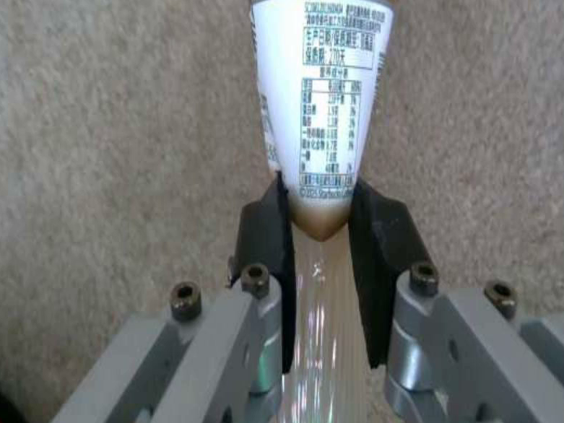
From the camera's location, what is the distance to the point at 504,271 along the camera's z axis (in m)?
0.16

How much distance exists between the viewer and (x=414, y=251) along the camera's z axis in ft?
0.30

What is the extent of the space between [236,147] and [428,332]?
12.0 cm

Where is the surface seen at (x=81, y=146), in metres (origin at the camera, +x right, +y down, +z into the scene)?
(-0.111, -0.027, 0.196)

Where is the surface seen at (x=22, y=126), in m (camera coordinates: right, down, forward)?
(-0.149, -0.037, 0.202)

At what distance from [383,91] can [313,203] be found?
6.7 centimetres

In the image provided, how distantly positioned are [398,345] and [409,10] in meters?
0.11

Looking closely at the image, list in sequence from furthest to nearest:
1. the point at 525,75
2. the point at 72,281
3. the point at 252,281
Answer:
the point at 72,281 → the point at 525,75 → the point at 252,281

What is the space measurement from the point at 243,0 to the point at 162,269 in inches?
4.59

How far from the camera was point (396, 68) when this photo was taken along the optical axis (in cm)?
15.2

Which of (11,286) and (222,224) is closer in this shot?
(222,224)

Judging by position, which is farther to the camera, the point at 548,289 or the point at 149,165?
the point at 149,165

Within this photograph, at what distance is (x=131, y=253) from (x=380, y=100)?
5.85 inches

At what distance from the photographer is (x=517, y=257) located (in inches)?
6.15

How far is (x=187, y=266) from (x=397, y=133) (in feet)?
0.40

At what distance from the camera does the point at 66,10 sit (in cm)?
18.1

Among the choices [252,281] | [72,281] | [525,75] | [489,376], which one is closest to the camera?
[489,376]

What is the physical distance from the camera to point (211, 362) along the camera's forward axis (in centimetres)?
6.2

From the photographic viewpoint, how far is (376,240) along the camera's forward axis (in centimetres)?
9.6

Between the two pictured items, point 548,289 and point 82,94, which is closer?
point 548,289

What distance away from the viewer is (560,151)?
0.14 metres

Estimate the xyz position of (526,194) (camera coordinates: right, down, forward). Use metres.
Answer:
(0.106, -0.006, 0.150)

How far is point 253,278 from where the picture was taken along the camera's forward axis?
0.08 meters
